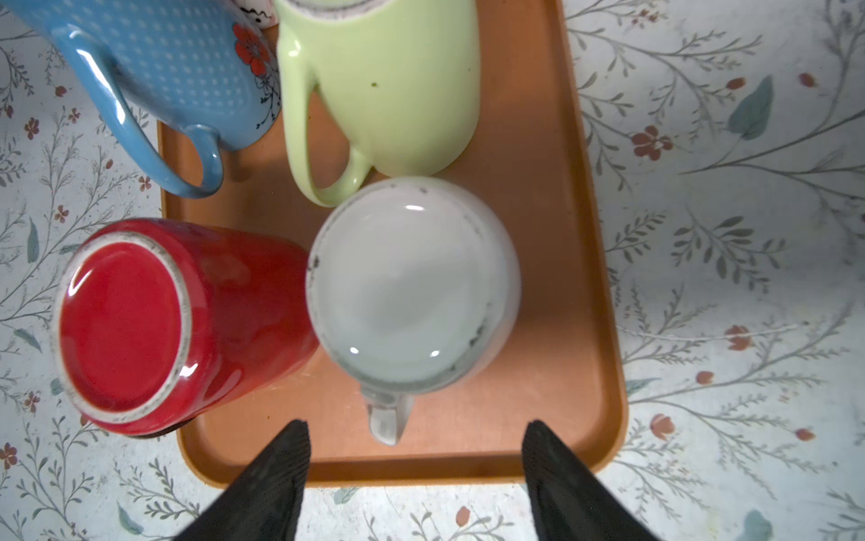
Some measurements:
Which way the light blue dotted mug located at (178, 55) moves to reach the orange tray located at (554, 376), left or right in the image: right.
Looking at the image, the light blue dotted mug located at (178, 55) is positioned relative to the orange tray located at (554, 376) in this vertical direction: up.
